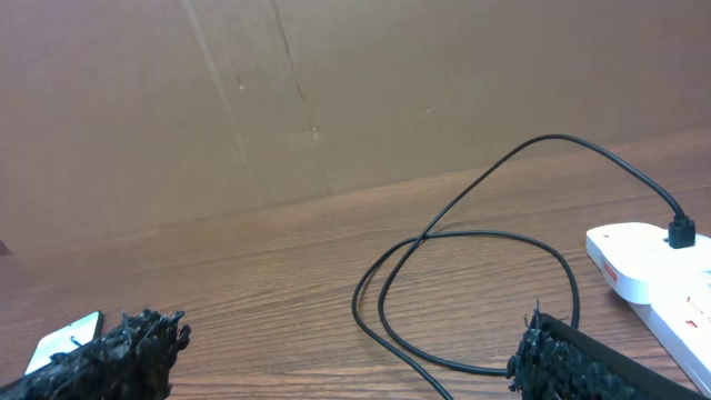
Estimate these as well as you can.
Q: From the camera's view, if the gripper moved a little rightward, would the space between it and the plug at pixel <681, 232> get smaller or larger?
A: Smaller.
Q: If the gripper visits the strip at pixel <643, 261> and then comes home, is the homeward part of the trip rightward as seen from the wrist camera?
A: No.
